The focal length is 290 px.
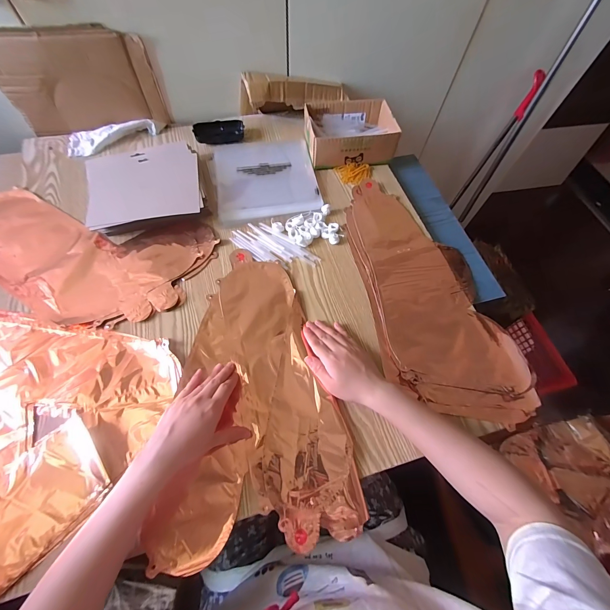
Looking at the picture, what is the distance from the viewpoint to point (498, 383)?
44.9cm

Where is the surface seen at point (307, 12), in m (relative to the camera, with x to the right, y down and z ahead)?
(0.005, -0.609, 0.610)

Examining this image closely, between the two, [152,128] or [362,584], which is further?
[152,128]

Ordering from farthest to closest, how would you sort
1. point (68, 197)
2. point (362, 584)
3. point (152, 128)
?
point (152, 128)
point (68, 197)
point (362, 584)

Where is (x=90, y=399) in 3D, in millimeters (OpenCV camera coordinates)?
(-302, 134, 412)

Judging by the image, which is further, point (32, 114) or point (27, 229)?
point (32, 114)

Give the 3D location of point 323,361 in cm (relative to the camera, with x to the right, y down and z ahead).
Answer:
(2.7, 8.0, 41.6)

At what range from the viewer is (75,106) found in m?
0.627

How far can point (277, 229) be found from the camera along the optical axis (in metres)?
0.553

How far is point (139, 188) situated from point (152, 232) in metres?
0.082

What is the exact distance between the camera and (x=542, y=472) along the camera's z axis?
694mm

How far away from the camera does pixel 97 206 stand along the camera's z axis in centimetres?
51.5

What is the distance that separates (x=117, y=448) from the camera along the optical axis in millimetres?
387

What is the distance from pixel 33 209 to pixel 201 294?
38.6 centimetres

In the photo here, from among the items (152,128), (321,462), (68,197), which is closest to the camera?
(321,462)

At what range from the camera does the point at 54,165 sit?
0.620 meters

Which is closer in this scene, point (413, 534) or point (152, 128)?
point (413, 534)

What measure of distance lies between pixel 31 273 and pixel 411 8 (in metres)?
0.947

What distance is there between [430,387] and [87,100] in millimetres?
878

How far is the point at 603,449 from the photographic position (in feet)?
2.283

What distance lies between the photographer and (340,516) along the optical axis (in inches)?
14.22

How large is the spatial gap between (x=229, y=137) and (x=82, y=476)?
676 mm

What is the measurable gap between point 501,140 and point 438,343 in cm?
89.9
